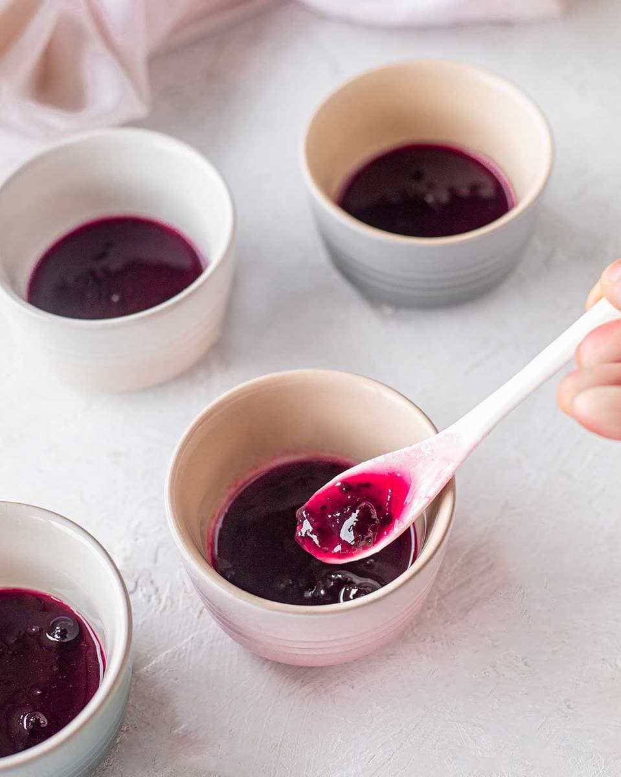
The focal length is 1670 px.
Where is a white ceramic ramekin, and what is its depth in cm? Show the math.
Location: (276, 438)
Opposite edges: (278, 374), (325, 664)
Size in the image = sqrt((325 - 278)^2 + (664 - 374)^2) = 294 px
Physical size ≈ 9.0 cm
Distance from the camera = focal length * physical size / size in the image = 1670 * 9.0 / 294 = 51.1 cm
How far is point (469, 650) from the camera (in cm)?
52.1
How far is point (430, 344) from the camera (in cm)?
59.4
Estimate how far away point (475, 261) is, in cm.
57.3
